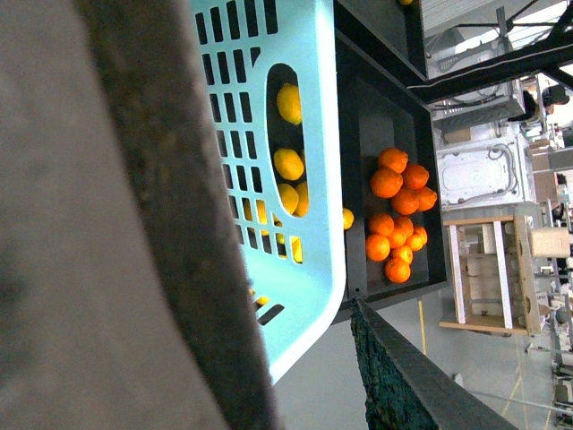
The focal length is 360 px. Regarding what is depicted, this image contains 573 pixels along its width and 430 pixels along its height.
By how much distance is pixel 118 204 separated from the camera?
7.9 cm

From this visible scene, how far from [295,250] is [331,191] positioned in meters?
0.06

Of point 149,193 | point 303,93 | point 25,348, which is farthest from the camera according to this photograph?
point 303,93

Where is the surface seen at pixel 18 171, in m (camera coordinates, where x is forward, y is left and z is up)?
(0.067, 0.050, 0.009)

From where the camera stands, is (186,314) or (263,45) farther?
(263,45)

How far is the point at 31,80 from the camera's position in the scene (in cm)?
7.0

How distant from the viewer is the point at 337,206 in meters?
0.24

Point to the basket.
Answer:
[304, 179]

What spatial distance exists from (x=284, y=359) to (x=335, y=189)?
10.9cm

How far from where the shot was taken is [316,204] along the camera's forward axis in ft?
0.79

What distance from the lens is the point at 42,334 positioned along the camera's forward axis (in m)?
0.06

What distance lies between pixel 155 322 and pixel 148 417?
0.060ft

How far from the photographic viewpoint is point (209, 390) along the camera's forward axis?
80mm

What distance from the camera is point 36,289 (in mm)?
64

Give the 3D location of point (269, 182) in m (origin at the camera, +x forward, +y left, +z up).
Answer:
(0.268, 0.013, 0.028)

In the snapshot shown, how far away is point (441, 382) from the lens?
0.07 m

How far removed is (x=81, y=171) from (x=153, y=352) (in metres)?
0.04

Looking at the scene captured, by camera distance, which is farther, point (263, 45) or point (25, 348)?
point (263, 45)
